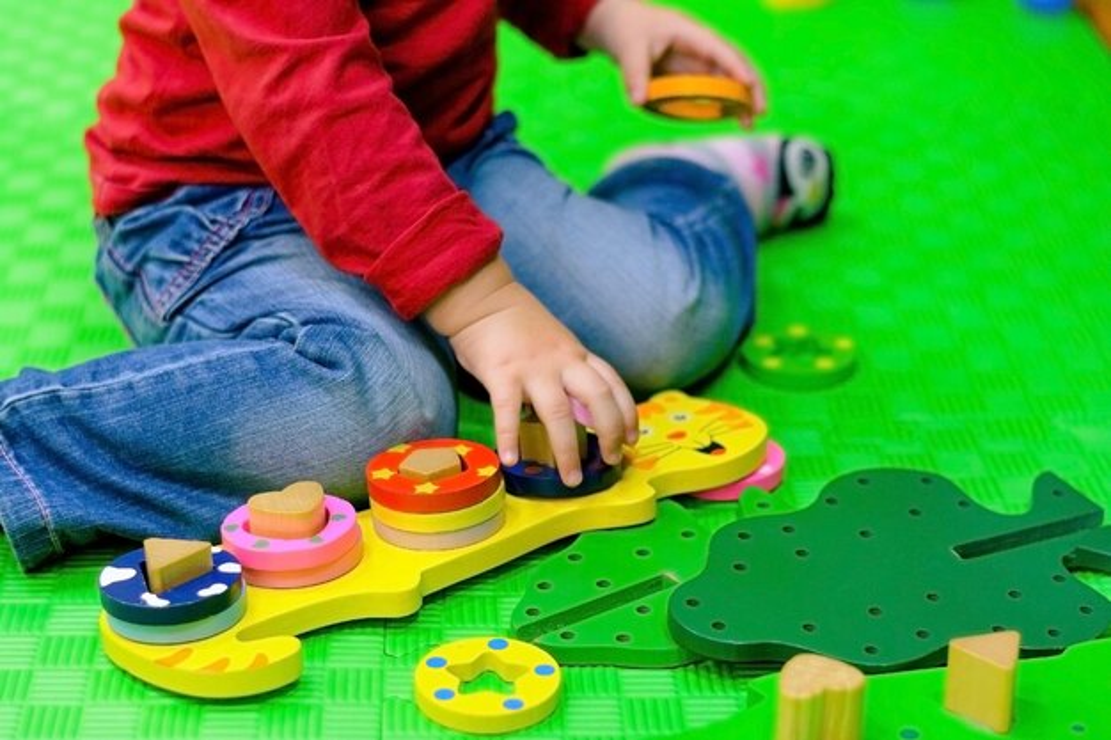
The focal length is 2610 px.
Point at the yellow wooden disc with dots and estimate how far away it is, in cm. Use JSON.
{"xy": [487, 701], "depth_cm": 93.2}
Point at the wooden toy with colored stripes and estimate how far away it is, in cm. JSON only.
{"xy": [419, 572], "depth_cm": 100.0}
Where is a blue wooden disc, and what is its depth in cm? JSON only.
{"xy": [173, 600], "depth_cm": 94.7}
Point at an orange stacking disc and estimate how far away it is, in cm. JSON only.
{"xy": [437, 488], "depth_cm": 101.3}
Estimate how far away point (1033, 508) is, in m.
1.060
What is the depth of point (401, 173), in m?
1.050
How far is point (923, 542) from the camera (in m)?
1.028
